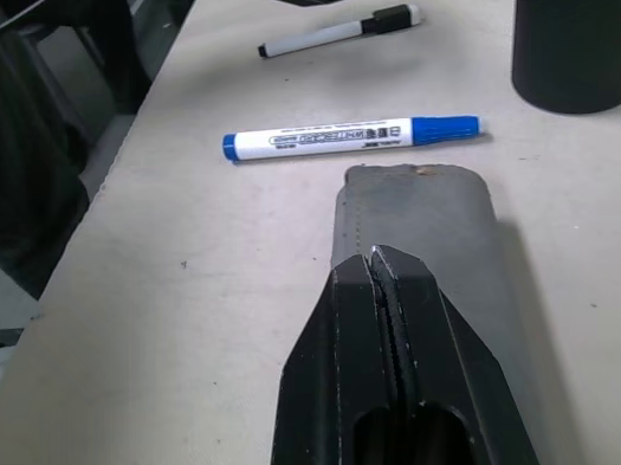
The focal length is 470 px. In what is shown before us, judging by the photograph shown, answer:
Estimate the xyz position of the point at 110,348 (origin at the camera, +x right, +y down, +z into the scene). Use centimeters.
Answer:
(-8.1, 4.7, 19.2)

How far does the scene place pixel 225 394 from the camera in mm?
166

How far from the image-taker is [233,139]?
0.824 feet

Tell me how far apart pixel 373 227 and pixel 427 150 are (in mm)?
95

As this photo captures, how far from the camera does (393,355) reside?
66 millimetres

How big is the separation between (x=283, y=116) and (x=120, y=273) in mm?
129

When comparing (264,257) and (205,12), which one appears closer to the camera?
(264,257)

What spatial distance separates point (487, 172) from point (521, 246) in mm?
46

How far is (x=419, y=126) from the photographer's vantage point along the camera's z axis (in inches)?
9.04

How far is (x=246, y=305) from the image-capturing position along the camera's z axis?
19.1cm

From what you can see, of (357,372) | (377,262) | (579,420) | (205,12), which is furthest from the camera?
(205,12)

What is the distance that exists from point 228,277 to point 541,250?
0.127 metres

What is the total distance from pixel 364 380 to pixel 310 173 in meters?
0.186

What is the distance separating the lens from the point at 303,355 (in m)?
0.067

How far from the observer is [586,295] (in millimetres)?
160

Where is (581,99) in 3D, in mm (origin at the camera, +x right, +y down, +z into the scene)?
(134, -65, 226)

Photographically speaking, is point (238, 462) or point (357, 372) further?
point (238, 462)

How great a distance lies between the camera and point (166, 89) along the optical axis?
1.094ft

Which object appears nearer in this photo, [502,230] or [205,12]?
[502,230]

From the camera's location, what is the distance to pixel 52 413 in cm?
17.7

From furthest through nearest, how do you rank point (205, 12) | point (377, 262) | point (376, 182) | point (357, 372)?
point (205, 12)
point (376, 182)
point (377, 262)
point (357, 372)

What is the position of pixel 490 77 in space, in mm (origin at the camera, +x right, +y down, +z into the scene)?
(102, -88, 262)

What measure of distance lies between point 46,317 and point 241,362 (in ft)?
0.327
